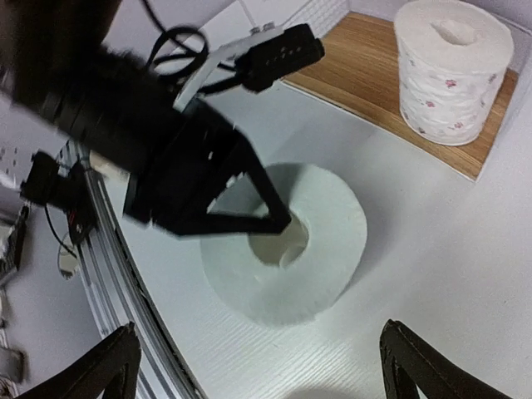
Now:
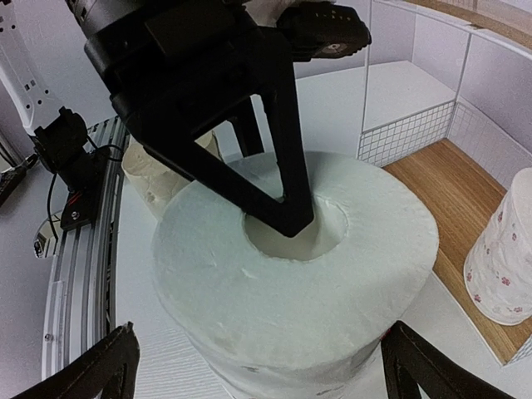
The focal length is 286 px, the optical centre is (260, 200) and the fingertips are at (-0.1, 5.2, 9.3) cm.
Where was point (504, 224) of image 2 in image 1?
[404, 57]
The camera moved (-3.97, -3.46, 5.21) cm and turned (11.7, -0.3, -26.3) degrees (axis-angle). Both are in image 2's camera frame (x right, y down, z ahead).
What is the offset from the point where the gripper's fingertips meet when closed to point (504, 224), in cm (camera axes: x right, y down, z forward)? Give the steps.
Same point in image 1: (404, 57)
Lens distortion: too large to triangulate
Estimated depth ≈ 18.1 cm
Right of the camera ≈ 20.7 cm
Down from the camera ≈ 2.1 cm
From the fingertips = (right, down, depth) − fingertips = (20.7, 2.1, 18.1) − (-0.1, 5.2, 9.3) = (20.8, -3.1, 8.8) cm
If I closed now, would that point be between the fingertips? no
